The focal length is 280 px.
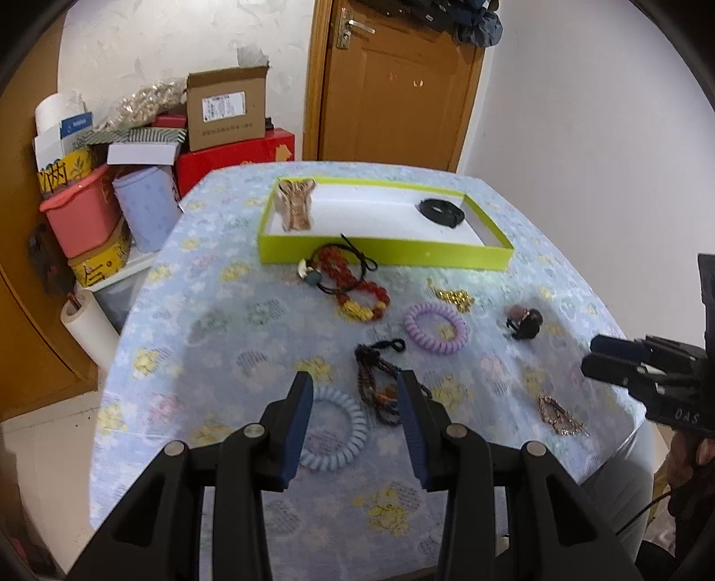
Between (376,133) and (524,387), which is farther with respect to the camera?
(376,133)

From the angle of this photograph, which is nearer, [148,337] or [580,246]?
[148,337]

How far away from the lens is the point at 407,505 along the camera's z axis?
0.13 m

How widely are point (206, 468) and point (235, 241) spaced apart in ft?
0.86

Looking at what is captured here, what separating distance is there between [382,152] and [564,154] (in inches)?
33.93

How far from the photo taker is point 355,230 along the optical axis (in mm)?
312

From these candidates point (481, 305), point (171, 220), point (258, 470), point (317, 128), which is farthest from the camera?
point (317, 128)

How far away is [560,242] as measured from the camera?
3.299ft

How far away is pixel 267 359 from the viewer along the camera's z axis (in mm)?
187

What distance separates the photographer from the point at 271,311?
0.713 feet

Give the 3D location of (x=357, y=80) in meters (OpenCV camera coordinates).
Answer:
(0.012, -0.870, 0.790)

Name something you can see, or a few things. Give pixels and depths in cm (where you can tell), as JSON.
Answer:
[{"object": "paper roll", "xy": [87, 330]}, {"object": "beige bead necklace", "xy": [295, 205]}, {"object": "brown door", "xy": [402, 85], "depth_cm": 87.5}, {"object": "black band", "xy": [441, 212]}, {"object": "pink bin", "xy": [81, 214]}, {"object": "lime-edged white tray", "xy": [384, 256], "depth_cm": 26.5}]

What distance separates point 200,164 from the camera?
64.9cm

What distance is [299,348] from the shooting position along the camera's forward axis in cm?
19.6

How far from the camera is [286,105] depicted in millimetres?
790

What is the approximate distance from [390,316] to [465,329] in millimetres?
65

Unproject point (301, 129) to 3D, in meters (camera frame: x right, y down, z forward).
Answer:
(-0.204, -0.686, 0.892)

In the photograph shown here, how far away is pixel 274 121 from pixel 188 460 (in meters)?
1.08
